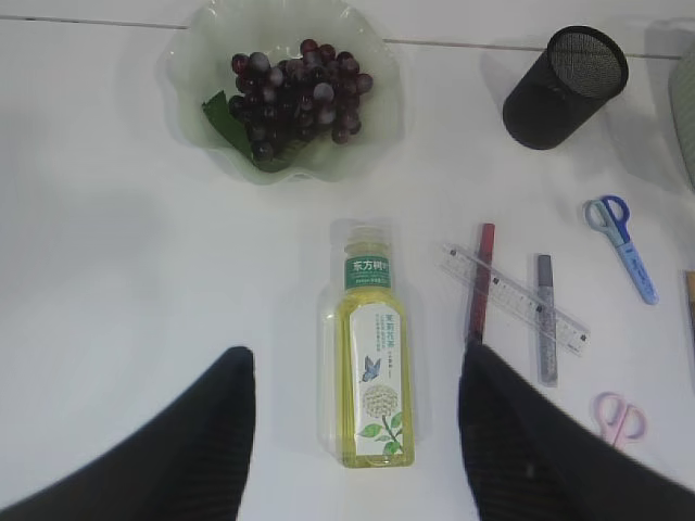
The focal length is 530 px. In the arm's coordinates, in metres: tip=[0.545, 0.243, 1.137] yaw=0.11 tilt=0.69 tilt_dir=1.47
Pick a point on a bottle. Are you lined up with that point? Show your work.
Bottle: at (375, 413)
Where the gripper would land, going straight down: (276, 401)
Gap right in the picture ≈ 0.075 m
Gap up in the picture ≈ -0.008 m
Picture right, in the arm's axes = (cos(yaw), sin(yaw)) = (cos(0.11), sin(0.11)) = (0.994, 0.110)
Picture up, in the arm's axes = (-sin(yaw), cos(yaw)) = (-0.110, 0.994)
Move = gap right × picture right + gap up × picture up = 0.075 × (0.994, 0.110) + (-0.008) × (-0.110, 0.994) = (0.075, 0.000) m
New position = tip + move = (0.545, 0.243) + (0.075, 0.000) = (0.620, 0.243) m
Distance to move = √(0.075² + 0.000²) = 0.075 m
Lined up (within 0.02 m)? 0.075 ≥ 0.02, so no
